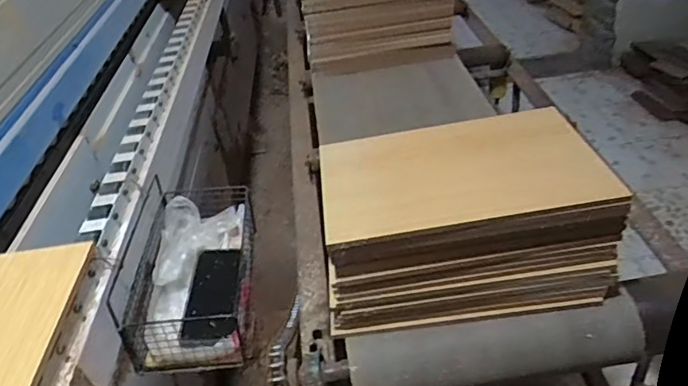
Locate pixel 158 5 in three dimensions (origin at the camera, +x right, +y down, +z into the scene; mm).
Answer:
(-490, -493, 1402)

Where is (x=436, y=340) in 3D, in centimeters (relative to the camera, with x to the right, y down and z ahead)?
(12.7, 20.2, 73.1)

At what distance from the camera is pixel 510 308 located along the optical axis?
0.729 m

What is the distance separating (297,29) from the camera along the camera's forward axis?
191.1 cm

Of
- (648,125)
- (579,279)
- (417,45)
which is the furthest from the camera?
(648,125)

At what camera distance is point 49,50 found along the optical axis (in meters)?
0.835

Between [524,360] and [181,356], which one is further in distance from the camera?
[524,360]

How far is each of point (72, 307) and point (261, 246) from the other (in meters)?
1.406

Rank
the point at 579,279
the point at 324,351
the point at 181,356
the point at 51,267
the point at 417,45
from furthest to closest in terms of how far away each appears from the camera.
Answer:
the point at 417,45, the point at 324,351, the point at 579,279, the point at 181,356, the point at 51,267

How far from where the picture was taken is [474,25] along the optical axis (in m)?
2.073

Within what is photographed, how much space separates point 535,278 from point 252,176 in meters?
1.825

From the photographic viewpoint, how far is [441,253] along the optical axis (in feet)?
2.223

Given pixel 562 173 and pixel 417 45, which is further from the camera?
pixel 417 45

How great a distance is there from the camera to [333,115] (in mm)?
1228

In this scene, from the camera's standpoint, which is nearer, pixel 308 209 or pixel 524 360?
pixel 524 360

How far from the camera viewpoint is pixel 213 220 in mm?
822

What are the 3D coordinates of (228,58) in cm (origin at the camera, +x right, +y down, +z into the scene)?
(-41.5, -48.2, 190.7)

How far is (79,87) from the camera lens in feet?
2.859

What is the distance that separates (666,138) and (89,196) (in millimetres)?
2335

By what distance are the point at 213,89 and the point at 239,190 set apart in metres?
1.124

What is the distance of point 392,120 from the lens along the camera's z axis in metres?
1.252

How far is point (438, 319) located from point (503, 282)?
10.2cm

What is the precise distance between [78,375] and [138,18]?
97.6 cm
